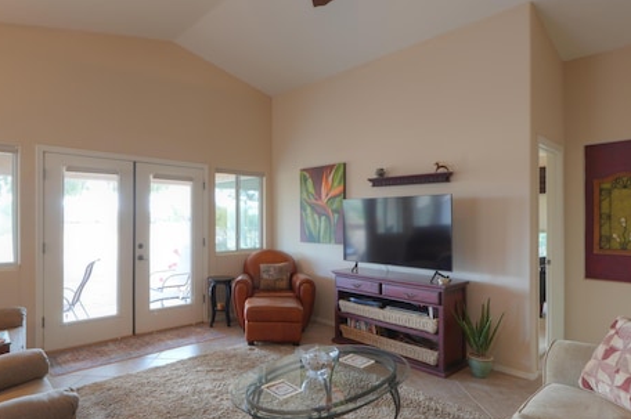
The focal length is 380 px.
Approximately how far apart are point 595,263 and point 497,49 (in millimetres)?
2187

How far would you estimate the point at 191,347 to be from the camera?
12.3 feet

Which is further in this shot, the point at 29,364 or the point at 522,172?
the point at 522,172

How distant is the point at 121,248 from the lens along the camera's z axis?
3973 mm

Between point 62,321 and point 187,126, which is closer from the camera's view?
point 62,321

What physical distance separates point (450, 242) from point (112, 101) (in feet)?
12.2

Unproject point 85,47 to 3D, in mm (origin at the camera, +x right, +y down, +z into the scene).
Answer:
(-2425, -1696, 3774)

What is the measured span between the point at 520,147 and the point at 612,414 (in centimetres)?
214

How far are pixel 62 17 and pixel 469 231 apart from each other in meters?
4.26

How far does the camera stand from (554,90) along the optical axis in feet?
12.5

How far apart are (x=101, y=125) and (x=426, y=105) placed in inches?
133

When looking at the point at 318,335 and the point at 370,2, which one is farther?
the point at 318,335

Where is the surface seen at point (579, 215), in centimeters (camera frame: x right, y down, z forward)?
(247, 6, 398)

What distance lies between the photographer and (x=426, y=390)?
2989mm

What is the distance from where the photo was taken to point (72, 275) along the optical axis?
3657 mm

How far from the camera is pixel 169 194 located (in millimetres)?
4433

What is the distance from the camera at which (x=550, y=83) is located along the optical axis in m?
3.71

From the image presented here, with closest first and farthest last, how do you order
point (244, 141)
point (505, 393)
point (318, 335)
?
1. point (505, 393)
2. point (318, 335)
3. point (244, 141)

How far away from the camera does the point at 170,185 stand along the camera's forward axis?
445cm

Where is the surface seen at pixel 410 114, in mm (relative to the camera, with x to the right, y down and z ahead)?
(928, -963, 4053)

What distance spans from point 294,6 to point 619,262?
379 cm

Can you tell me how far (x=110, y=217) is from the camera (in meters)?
3.93

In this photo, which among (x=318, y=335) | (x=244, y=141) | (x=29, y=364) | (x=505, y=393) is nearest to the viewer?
(x=29, y=364)
